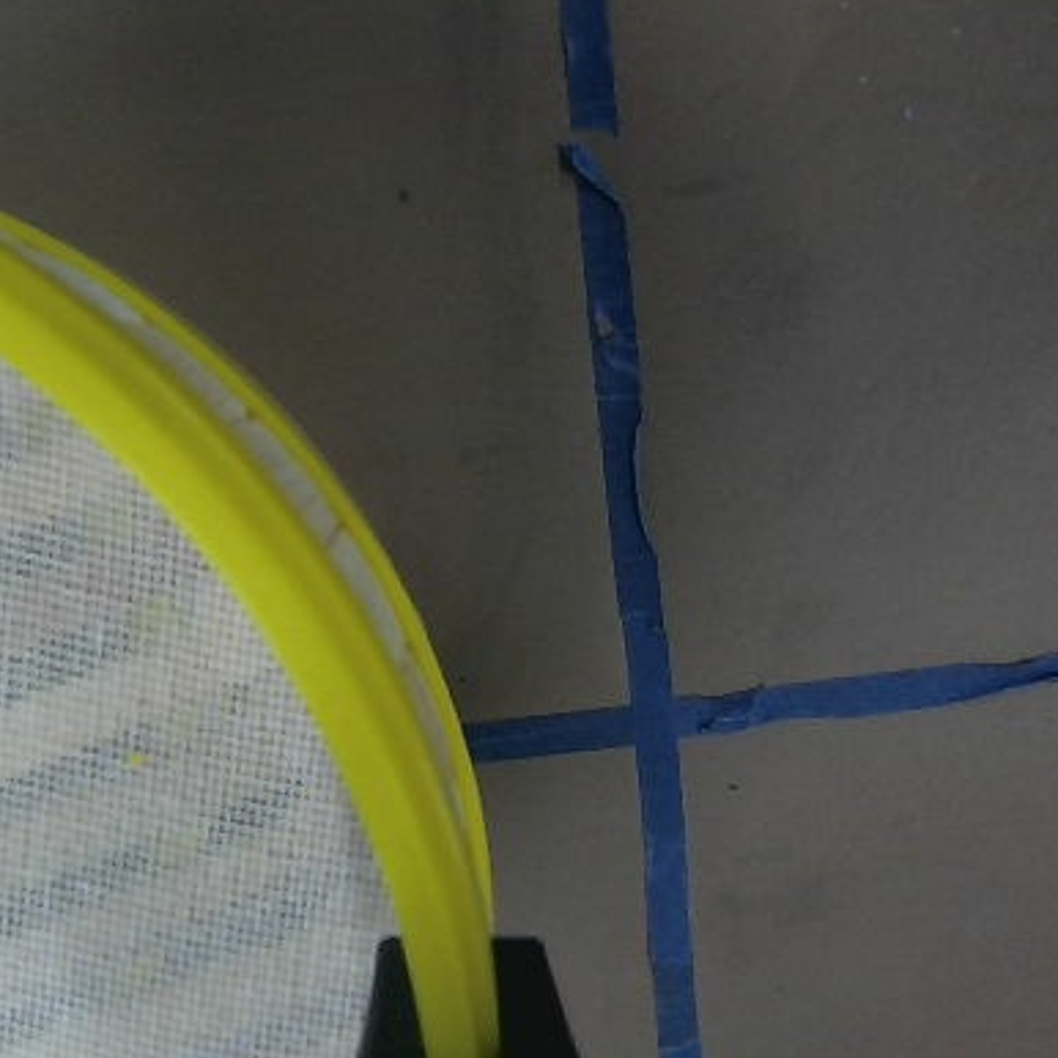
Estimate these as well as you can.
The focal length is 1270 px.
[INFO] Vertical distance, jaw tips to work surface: 6 inches
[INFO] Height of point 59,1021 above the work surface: 6 inches
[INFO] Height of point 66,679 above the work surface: 5 inches
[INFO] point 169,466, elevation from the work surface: 7 inches
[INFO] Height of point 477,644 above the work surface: 0 inches
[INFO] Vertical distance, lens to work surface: 11 inches
